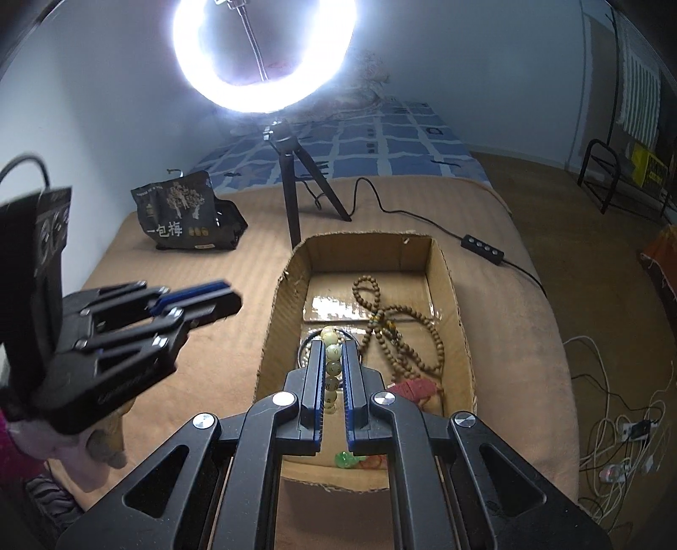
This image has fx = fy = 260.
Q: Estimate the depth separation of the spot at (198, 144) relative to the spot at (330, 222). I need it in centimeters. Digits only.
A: 43.2
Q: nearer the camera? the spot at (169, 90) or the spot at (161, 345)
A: spot at (161, 345)
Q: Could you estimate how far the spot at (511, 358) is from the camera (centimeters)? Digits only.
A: 23.5
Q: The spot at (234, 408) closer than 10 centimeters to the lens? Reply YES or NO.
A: NO
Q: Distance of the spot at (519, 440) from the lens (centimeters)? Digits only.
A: 17.4
